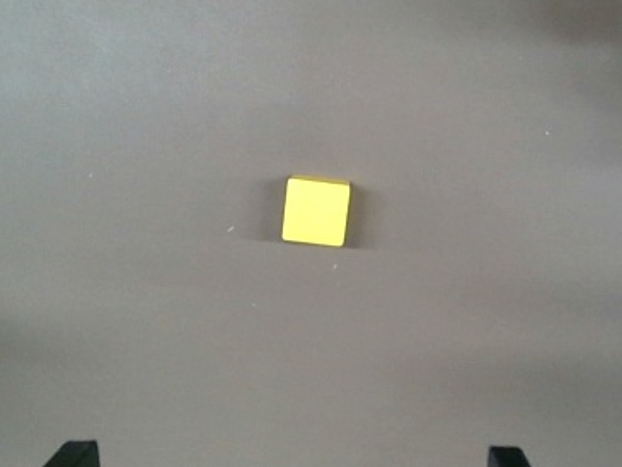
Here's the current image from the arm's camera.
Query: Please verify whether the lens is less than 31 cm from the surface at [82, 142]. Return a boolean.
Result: False
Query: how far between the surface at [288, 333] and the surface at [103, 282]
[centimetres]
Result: Roughly 17 cm.
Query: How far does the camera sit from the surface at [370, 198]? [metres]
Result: That's 0.57 m.
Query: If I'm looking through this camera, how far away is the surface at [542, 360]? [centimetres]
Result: That's 58 cm.
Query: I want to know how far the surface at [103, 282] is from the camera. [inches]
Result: Depth: 24 in.
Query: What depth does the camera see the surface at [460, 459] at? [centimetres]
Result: 60 cm from the camera.
